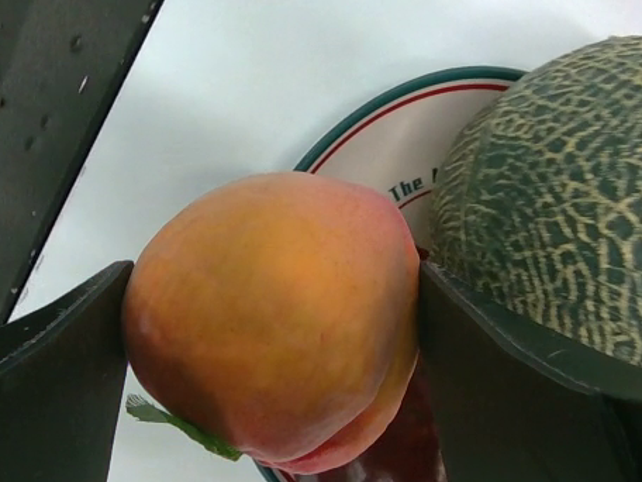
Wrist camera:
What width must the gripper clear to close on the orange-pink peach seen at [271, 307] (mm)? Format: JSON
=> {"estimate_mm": 67}
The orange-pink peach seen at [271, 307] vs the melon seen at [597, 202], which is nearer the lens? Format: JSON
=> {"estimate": "orange-pink peach"}
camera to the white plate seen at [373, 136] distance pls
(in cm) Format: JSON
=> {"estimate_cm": 19.8}
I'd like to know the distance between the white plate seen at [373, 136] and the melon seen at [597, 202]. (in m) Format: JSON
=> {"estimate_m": 0.083}
